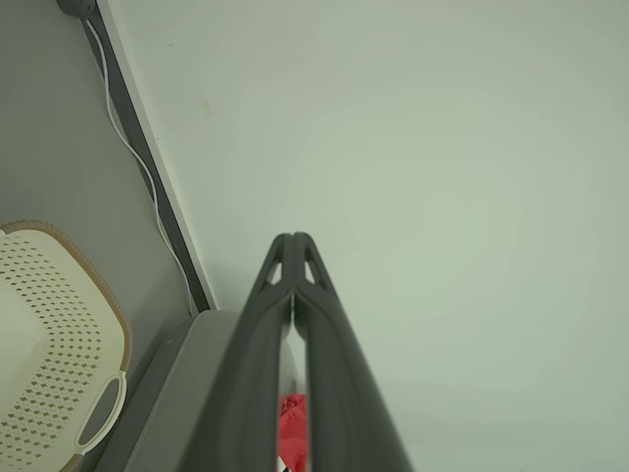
Q: Work out how far the spot at pixel (x=331, y=126) is from the camera's viewpoint. Roughly is fine.
A: 58 cm.
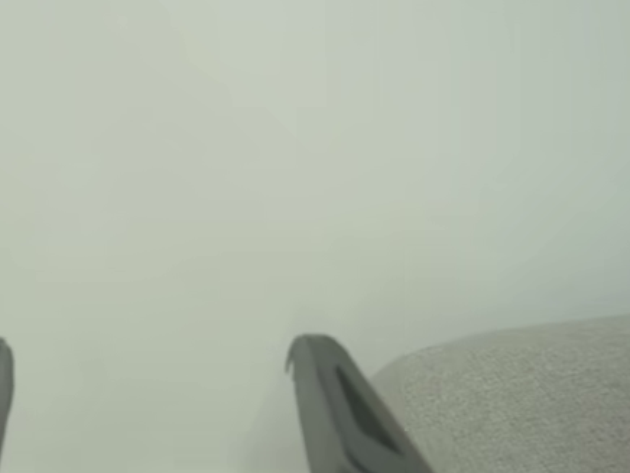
Q: Work out how far the spot at pixel (x=411, y=389) is from the camera's viewpoint. Roughly is fine.
A: 41 cm.
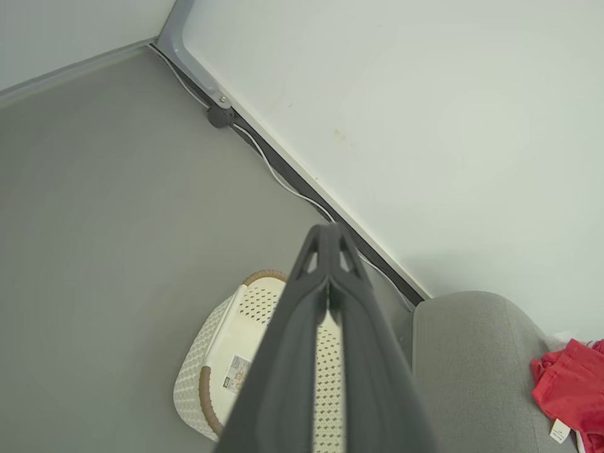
Q: Work out how far the spot at pixel (x=289, y=75) is from the camera's viewpoint. Roughly is fine.
A: 60 cm.
